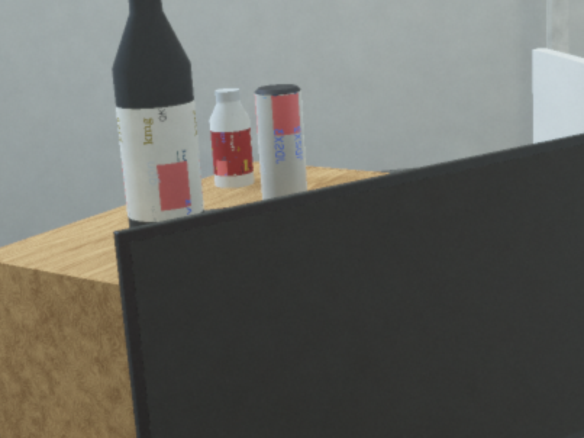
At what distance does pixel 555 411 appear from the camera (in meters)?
1.066

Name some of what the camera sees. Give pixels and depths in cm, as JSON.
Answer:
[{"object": "bottle", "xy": [231, 141], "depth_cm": 129.9}, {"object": "can", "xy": [280, 139], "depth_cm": 118.5}]

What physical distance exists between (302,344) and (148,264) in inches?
6.41

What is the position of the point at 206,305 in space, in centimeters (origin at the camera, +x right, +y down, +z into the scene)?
(-6.7, 6.8, 82.6)

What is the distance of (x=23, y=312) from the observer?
1.058 m

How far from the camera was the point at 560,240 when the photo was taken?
3.354 feet

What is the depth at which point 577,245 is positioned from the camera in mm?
1037

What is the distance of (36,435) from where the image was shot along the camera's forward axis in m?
1.097

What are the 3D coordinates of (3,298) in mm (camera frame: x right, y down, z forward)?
(-292, 80, 1072)

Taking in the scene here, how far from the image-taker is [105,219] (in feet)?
3.945

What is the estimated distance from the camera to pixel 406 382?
95.2 cm

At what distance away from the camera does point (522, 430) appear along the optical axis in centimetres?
104.5
